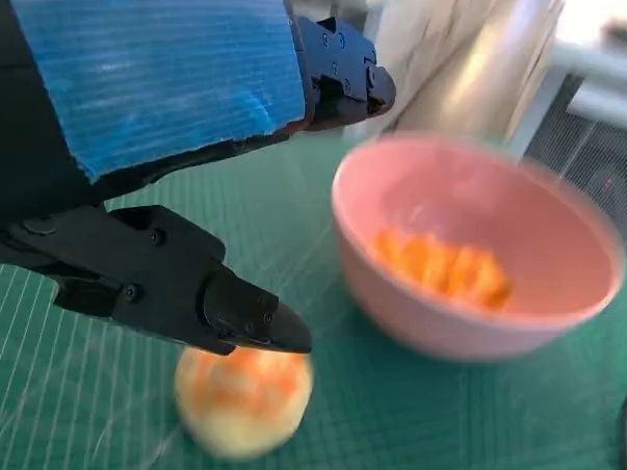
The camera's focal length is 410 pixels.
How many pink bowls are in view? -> There is one pink bowl.
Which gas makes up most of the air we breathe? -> Nitrogen
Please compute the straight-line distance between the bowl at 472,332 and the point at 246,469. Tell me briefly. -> roughly 14.5 cm
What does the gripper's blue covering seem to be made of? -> Adhesive tape
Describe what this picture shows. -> A black robot gripper with blue tape on it hangs over a green gridded surface, near a pink bowl holding orange pieces and a blurry round pale yellow item with orange on top.
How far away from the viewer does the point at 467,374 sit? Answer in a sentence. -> Its depth is about 29.4 cm.
